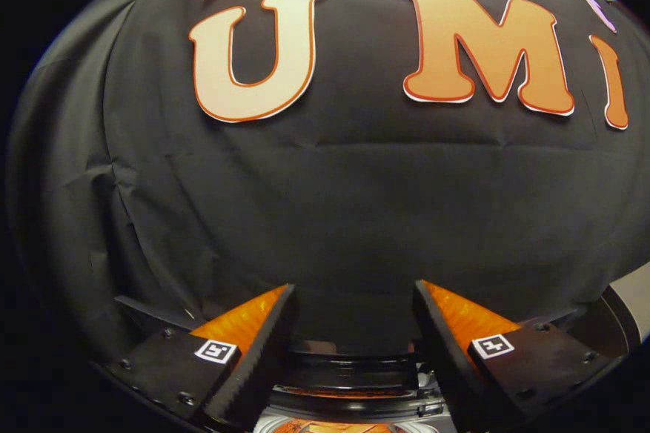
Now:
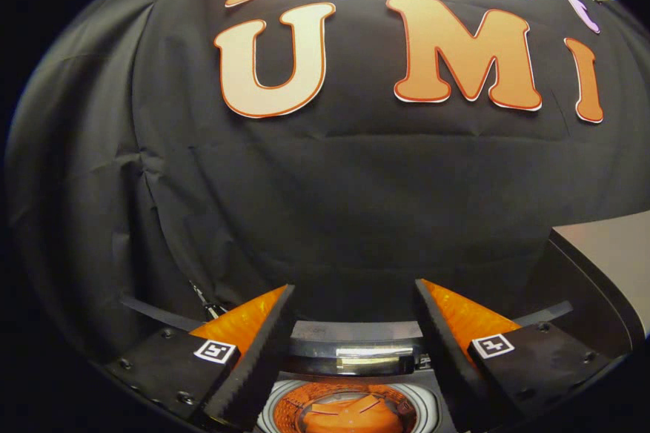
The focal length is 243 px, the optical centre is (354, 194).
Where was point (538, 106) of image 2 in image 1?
[570, 110]
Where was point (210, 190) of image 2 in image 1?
[189, 205]
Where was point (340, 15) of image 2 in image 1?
out of view
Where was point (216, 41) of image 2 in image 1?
[191, 34]
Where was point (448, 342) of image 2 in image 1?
on the gripper
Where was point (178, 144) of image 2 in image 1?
[153, 153]
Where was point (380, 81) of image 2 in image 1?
[385, 75]
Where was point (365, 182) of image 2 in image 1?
[366, 201]
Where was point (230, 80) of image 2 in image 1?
[204, 78]
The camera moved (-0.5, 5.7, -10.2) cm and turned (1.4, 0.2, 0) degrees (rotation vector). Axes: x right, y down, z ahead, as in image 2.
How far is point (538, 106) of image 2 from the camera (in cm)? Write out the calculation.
Match in image 1: (570, 110)
Lens distortion: too large to triangulate
Estimated depth ≈ 44.0 cm
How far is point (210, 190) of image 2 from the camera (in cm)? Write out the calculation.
Match in image 1: (189, 205)
Lens distortion: too large to triangulate
Estimated depth ≈ 63.3 cm
